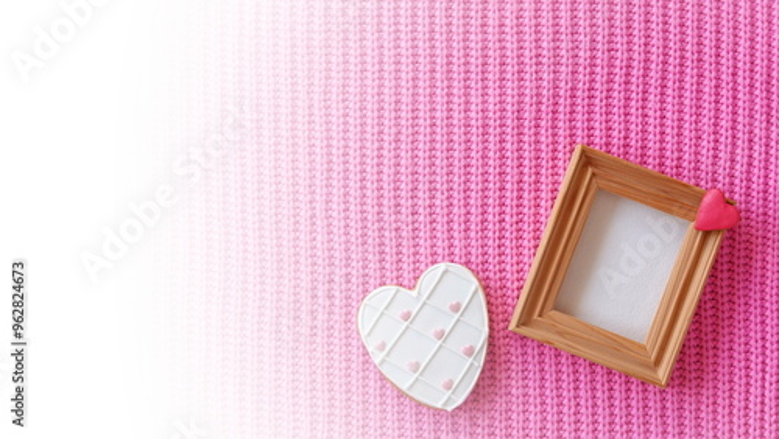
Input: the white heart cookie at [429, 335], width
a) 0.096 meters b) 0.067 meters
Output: b
